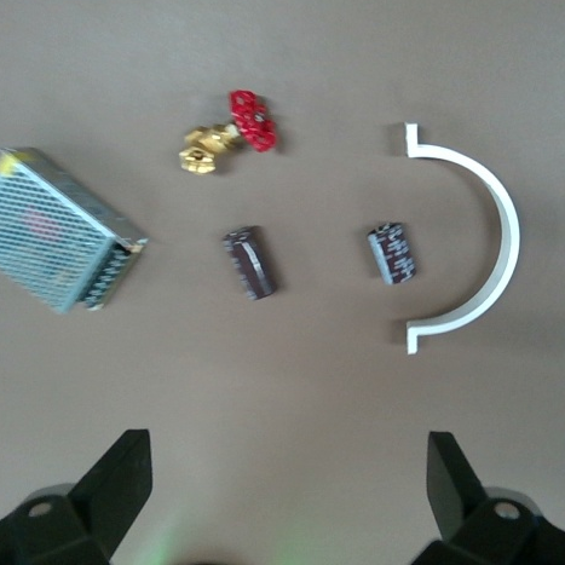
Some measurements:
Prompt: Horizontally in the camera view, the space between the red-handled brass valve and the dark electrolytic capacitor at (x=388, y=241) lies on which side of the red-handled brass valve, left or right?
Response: right

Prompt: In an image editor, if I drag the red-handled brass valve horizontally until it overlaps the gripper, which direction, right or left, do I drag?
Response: right

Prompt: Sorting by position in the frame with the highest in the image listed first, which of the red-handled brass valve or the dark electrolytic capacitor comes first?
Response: the red-handled brass valve

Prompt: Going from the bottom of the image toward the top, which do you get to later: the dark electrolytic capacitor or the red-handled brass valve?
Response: the red-handled brass valve

